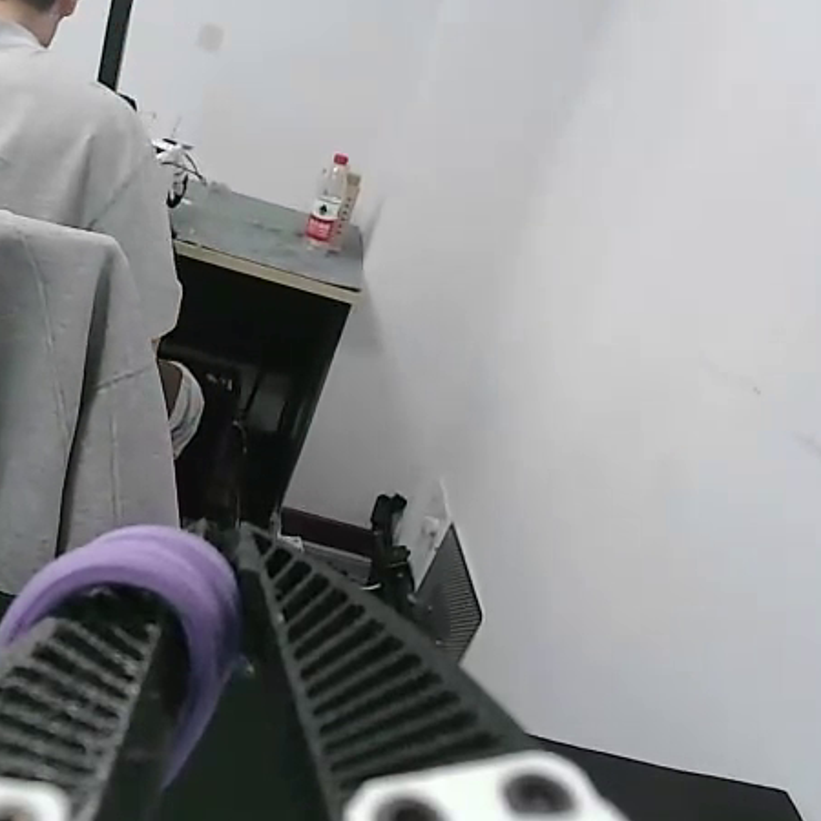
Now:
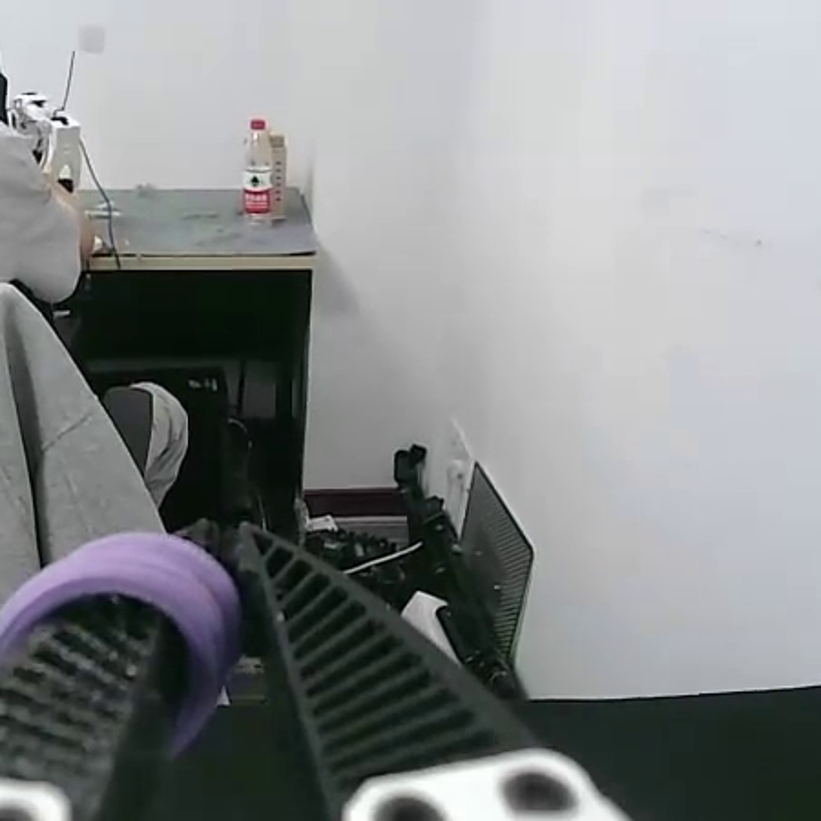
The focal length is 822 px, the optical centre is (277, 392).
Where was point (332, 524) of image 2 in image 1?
[300, 546]
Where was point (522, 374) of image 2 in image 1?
[517, 454]
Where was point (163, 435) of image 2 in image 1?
[179, 413]
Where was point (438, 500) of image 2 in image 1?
[406, 551]
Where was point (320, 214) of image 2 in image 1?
[372, 256]
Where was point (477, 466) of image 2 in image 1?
[451, 528]
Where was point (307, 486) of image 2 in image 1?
[287, 504]
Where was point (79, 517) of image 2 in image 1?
[111, 453]
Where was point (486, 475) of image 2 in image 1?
[457, 538]
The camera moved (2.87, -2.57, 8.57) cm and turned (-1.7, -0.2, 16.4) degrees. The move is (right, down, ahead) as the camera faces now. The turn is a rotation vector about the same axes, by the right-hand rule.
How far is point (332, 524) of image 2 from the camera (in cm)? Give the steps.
Same point in image 1: (300, 546)
Lens distortion: small
Without the rotation = (300, 546) rotated by (1.7, 0.2, -16.4) degrees = (342, 508)
Parallax in y = 508 - 524 = -16 px
Pixels from centre = 508 - 392 = 116 px
Depth = (focal length * move down - pixels from centre * move ahead) / parallax = (822 * (-2.57) - 116 * 8.57) / (-16) = (-2112.54 - 994.12) / (-16) = -3106.66 / (-16) = 194.2 cm
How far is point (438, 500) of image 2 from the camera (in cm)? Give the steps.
Same point in image 1: (406, 551)
Lens distortion: small
Without the rotation = (406, 551) rotated by (1.7, 0.2, -16.4) degrees = (444, 483)
Parallax in y = 483 - 500 = -17 px
Pixels from centre = 483 - 392 = 91 px
Depth = (focal length * move down - pixels from centre * move ahead) / parallax = (822 * (-2.57) - 91 * 8.57) / (-17) = (-2112.54 - 779.87) / (-17) = -2892.41 / (-17) = 170.1 cm
